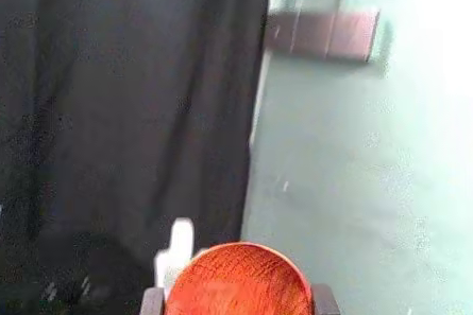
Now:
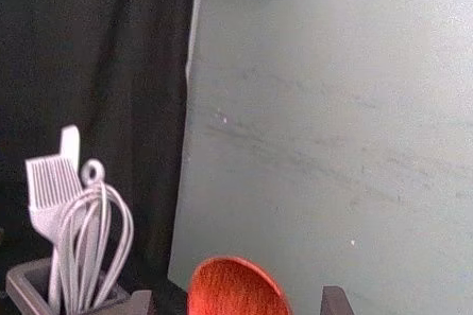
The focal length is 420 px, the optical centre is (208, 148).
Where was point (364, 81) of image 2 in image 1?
[419, 160]
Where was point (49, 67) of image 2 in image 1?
[133, 133]
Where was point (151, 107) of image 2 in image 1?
[217, 169]
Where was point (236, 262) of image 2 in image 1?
moved
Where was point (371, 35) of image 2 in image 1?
[426, 119]
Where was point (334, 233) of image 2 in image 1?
[389, 301]
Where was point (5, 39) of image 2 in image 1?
[100, 110]
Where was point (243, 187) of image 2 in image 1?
[301, 248]
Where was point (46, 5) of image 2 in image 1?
[135, 82]
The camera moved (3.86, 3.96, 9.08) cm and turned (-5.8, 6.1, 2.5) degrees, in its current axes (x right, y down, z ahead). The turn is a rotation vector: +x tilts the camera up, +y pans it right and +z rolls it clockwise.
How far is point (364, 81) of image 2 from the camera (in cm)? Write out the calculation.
Same point in image 1: (419, 160)
Lens distortion: small
Corrected for the turn = (419, 160) rotated by (5.8, -6.1, -2.5) degrees = (366, 110)
Disparity in y = 110 − 81 = 29 px
Pixels from centre = 110 − 148 = -38 px
Depth = (focal length × move down − pixels from centre × move ahead) / disparity = (420 × 3.96 − (-38) × 9.08) / 29 = (1663.2 − (-345.04)) / 29 = 2008.24 / 29 = 69.2 cm
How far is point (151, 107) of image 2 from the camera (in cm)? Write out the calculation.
Same point in image 1: (217, 169)
Lens distortion: small
Corrected for the turn = (217, 169) rotated by (5.8, -6.1, -2.5) degrees = (172, 127)
Disparity in x = 172 − 151 = 21 px
Pixels from centre = 172 − 208 = -36 px
Depth = (focal length × move right − pixels from centre × move ahead) / disparity = (420 × 3.86 − (-36) × 9.08) / 21 = (1621.2 − (-326.88)) / 21 = 1948.08 / 21 = 92.8 cm
